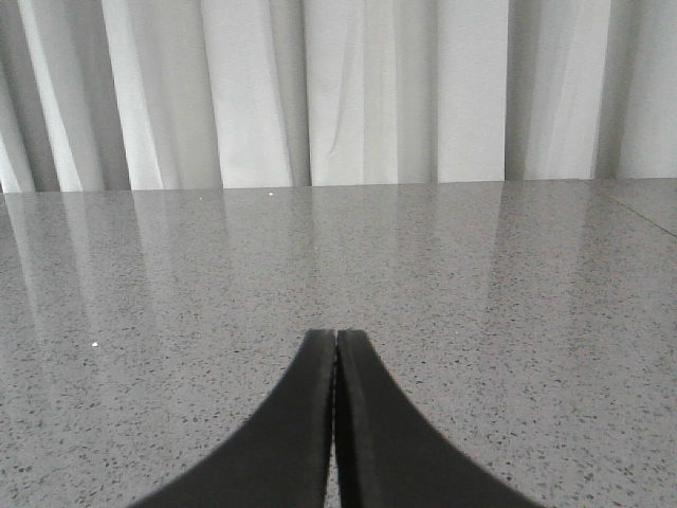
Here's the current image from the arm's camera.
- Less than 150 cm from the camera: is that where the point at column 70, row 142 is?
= yes
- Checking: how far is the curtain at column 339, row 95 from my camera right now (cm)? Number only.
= 70.2
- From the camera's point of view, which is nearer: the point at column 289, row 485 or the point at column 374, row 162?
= point at column 289, row 485
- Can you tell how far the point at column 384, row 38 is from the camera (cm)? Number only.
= 67.5
